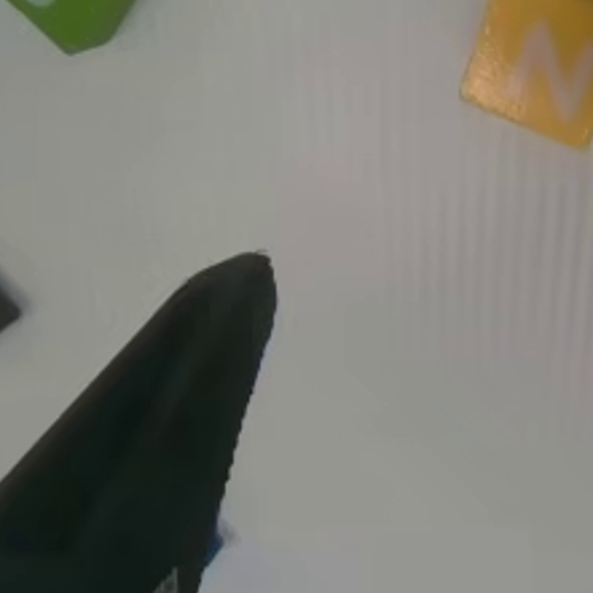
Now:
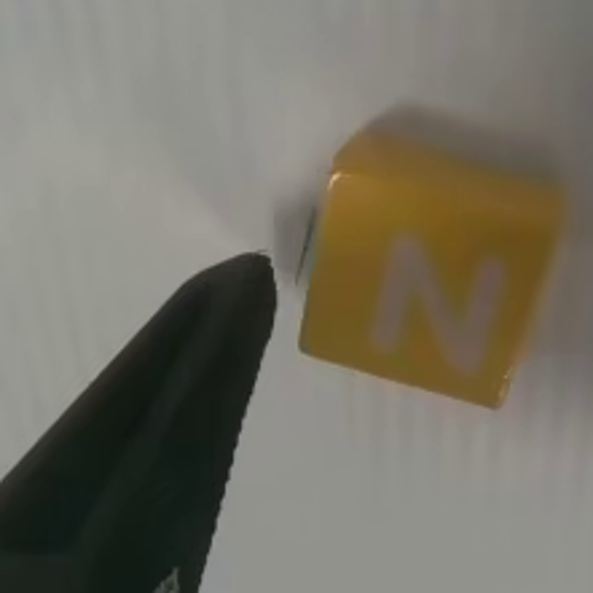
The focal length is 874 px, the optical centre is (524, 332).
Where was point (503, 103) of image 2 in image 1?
out of view
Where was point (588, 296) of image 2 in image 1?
out of view
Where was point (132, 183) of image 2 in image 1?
[364, 3]
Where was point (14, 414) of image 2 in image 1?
[267, 176]
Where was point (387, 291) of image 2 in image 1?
[528, 60]
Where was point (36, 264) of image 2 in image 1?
[295, 62]
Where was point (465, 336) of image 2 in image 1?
[577, 94]
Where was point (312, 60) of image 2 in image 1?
out of view
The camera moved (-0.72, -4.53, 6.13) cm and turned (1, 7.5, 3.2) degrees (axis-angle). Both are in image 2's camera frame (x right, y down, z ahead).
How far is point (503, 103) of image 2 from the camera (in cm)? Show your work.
Match in image 1: out of view, so can't triangulate
Depth by eye ~ 11.6 cm
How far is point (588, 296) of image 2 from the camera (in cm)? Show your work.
Match in image 1: out of view, so can't triangulate
Depth by eye ~ 12.8 cm
